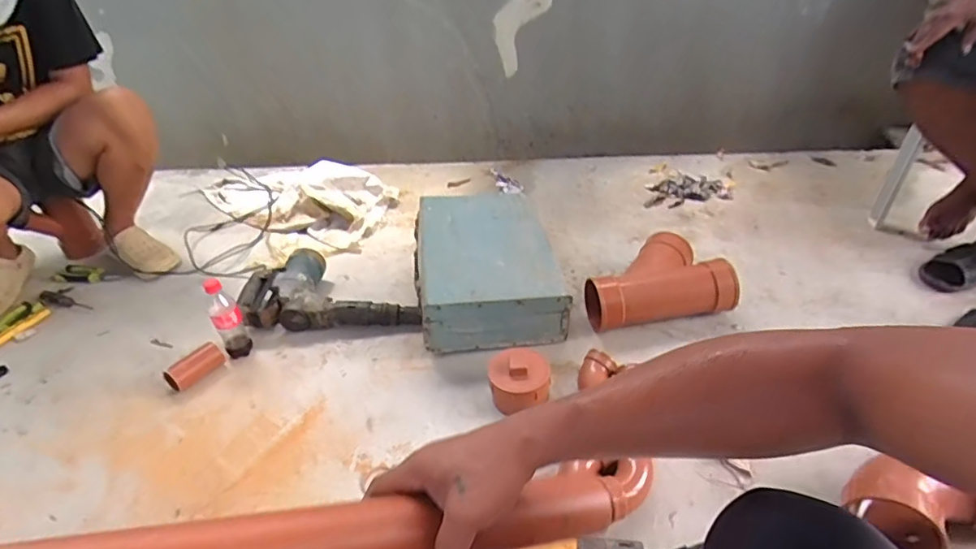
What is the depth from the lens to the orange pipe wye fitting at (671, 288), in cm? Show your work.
Edge pixels: (584, 301), (738, 275)
Physical size across the line of sight ≈ 34.3 cm
Size in pixels = sqrt((738 - 584)^2 + (301 - 275)^2) = 156 px
Focal length ≈ 540 px
Depth = focal length * physical size / size in pixels = 540 * 34.3 / 156 = 118.7 cm
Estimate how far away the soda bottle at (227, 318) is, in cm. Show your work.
Edge pixels: (207, 279), (246, 356)
Physical size across the line of sight ≈ 18.4 cm
Size in pixels = sqrt((246 - 207)^2 + (356 - 279)^2) = 86 px
Depth = focal length * physical size / size in pixels = 540 * 18.4 / 86 = 115.5 cm
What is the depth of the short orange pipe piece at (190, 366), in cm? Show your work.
Edge pixels: (167, 384), (221, 349)
Physical size across the line of sight ≈ 13.3 cm
Size in pixels = sqrt((221 - 167)^2 + (384 - 349)^2) = 64 px
Depth = focal length * physical size / size in pixels = 540 * 13.3 / 64 = 112.2 cm
